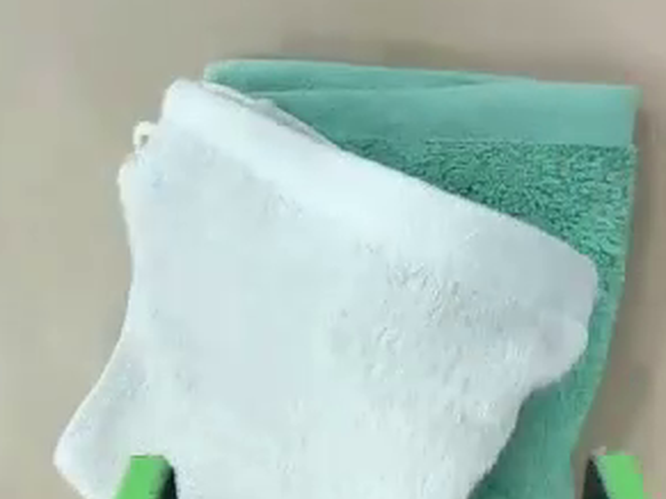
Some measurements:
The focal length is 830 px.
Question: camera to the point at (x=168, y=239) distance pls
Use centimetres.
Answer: I'd say 28.0 centimetres.

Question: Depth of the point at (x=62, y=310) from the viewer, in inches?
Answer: The point at (x=62, y=310) sits about 15.6 inches away.

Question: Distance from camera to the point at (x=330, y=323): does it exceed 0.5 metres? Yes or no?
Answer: No.

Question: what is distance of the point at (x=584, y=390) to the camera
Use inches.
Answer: Somewhere near 9.7 inches.

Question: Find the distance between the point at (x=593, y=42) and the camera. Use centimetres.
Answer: 26.8 centimetres, roughly.

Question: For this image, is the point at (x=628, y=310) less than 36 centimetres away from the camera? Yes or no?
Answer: Yes.

